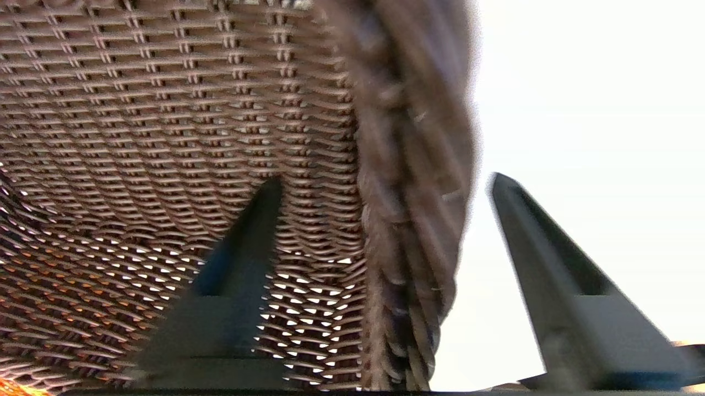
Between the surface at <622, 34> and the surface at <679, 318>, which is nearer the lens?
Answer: surface at <622, 34>
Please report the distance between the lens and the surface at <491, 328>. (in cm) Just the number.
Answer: 29.1
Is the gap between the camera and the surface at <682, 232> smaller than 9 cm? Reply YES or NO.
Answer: NO
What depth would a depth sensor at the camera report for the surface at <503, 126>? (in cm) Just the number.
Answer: 20.0
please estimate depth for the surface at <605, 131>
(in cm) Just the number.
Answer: 18.9
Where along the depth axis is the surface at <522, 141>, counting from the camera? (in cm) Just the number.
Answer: 20.2
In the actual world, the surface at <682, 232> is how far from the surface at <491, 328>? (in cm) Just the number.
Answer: 14.4
